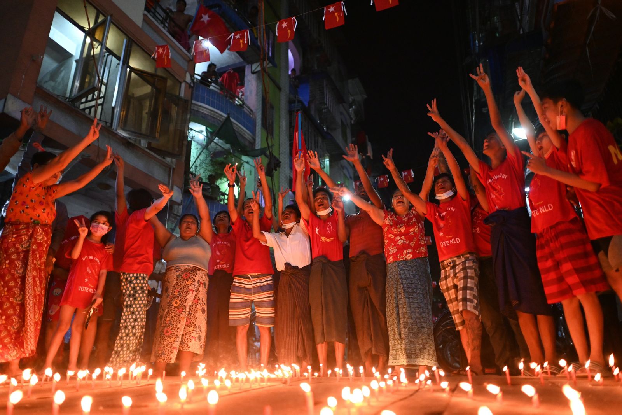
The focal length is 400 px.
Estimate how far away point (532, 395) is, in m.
1.879
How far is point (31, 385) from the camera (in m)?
2.717
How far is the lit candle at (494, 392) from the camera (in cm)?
203.7
